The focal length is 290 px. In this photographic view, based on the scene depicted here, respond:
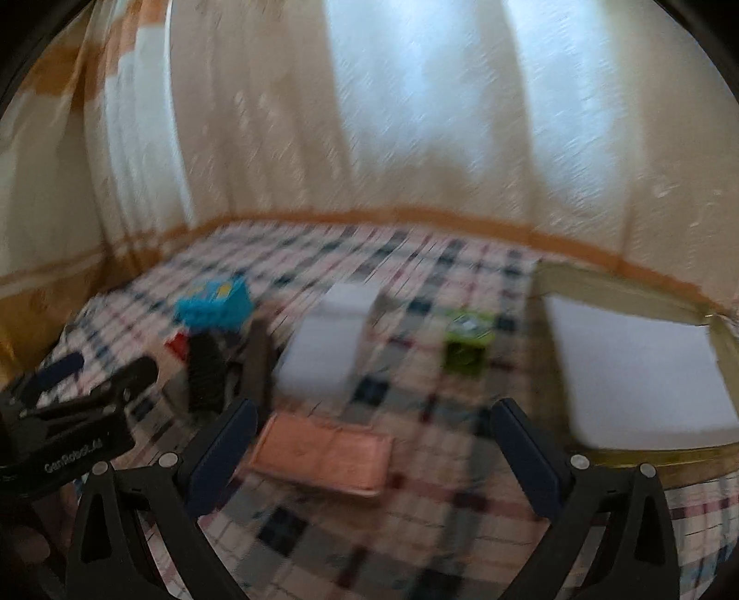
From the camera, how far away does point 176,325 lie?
10.54 inches

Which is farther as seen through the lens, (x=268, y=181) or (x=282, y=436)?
(x=268, y=181)

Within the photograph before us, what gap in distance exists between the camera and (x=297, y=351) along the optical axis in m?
0.201

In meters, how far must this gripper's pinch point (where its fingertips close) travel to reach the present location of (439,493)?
0.070

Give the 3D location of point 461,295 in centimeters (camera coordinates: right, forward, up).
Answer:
(9.2, 28.4, 2.4)

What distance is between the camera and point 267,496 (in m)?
0.132

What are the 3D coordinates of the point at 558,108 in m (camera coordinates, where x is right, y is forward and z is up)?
(0.228, 0.219, 0.258)

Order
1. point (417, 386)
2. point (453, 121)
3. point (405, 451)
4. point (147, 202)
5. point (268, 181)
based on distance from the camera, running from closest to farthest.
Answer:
point (405, 451) → point (417, 386) → point (453, 121) → point (268, 181) → point (147, 202)

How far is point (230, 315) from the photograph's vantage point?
0.220 m

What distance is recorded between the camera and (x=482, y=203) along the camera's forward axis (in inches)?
13.94

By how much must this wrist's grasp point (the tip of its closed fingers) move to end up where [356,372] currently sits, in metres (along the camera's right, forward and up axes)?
(-0.013, 0.076, -0.003)

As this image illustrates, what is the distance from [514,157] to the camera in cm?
28.8

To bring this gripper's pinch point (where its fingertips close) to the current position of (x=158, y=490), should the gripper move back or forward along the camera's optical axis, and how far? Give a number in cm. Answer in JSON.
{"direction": "back", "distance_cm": 8.5}

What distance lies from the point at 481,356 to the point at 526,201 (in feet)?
0.885

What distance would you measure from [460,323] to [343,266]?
0.189 m

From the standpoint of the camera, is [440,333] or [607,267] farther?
[607,267]

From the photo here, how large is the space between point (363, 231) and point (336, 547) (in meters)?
0.412

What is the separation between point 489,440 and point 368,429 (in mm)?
77

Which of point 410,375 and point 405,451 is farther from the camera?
point 410,375

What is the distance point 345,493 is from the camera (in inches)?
4.89

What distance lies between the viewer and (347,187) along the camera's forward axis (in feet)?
1.356

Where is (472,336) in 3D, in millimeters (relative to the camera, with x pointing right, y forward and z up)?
(69, 187, -13)

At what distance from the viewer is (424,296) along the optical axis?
28.6 centimetres

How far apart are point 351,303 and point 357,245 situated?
17.2cm

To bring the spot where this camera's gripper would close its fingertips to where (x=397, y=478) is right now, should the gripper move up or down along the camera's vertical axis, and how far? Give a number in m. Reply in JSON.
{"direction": "down", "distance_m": 0.054}

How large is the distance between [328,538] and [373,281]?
0.832ft

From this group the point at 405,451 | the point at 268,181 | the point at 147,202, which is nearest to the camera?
the point at 405,451
